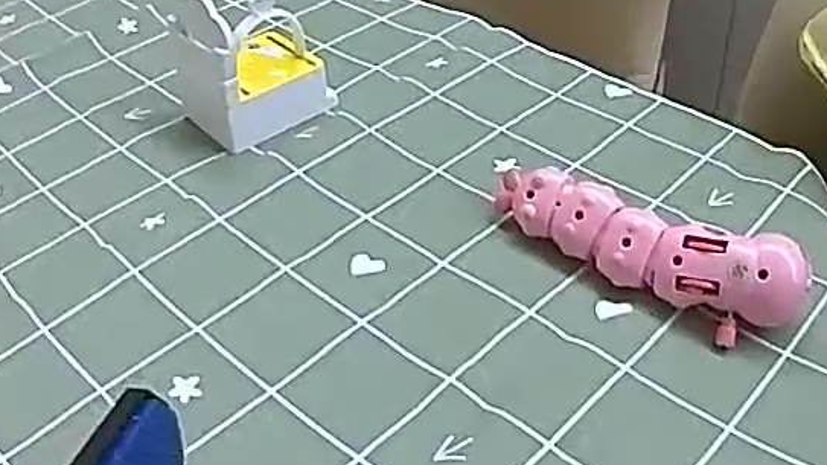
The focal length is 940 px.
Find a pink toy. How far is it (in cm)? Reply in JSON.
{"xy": [753, 278], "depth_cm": 36.3}
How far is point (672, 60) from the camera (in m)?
1.29
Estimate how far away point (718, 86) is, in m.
1.26
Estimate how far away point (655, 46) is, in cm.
101.1
